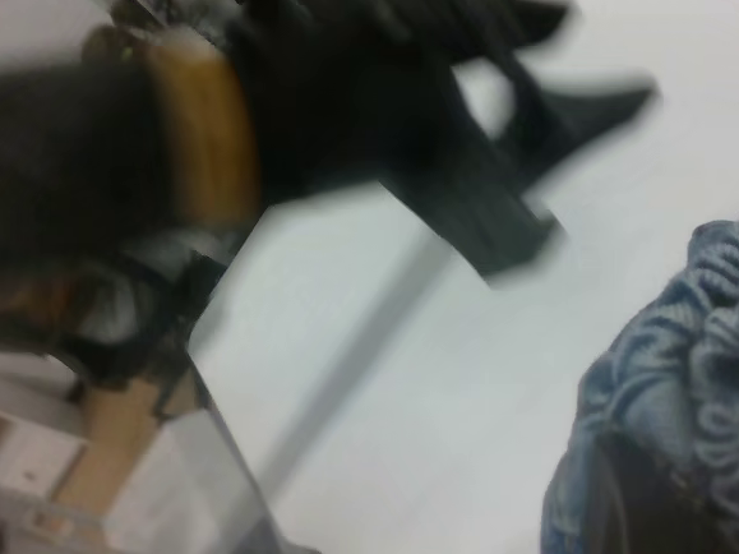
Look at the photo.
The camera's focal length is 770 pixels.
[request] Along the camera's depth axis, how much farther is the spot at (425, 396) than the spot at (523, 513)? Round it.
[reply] My estimate is 0.12 metres.
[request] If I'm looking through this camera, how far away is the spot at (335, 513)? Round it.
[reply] That's 0.63 metres.
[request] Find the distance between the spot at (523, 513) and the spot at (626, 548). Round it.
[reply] Looks like 0.42 metres.
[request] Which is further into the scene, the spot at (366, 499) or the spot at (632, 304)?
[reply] The spot at (366, 499) is deeper.
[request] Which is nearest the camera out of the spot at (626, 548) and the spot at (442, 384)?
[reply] That would be the spot at (626, 548).
